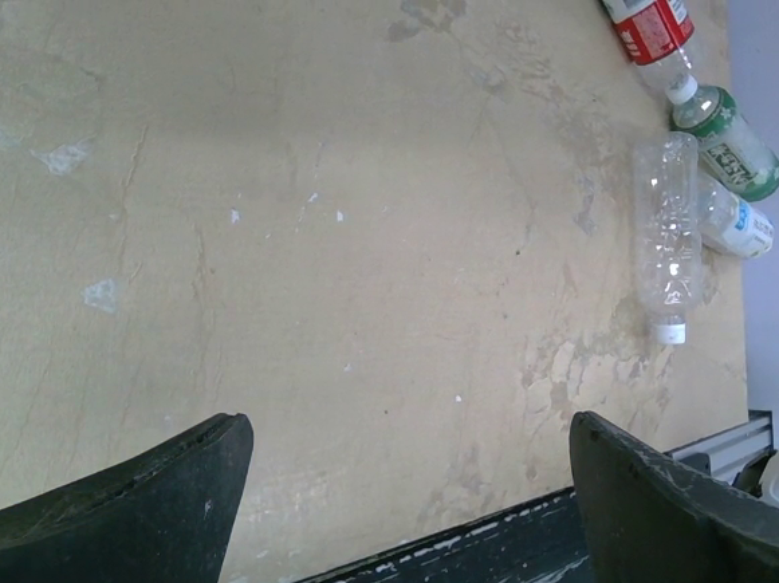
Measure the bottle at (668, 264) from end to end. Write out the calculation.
Physical span ~ 21.1 cm
Edges: (663, 136), (672, 343)
Span in pixels = sqrt((672 - 663)**2 + (343 - 136)**2) = 207 px
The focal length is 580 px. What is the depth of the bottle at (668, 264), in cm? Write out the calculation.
Depth = focal length * physical span / span in pixels = 580 * 21.1 / 207 = 59.1 cm
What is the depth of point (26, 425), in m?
0.27
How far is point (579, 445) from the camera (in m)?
0.14
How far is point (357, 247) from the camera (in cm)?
39.3
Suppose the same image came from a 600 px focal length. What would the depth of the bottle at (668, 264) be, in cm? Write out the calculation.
Depth = focal length * physical span / span in pixels = 600 * 21.1 / 207 = 61.2 cm
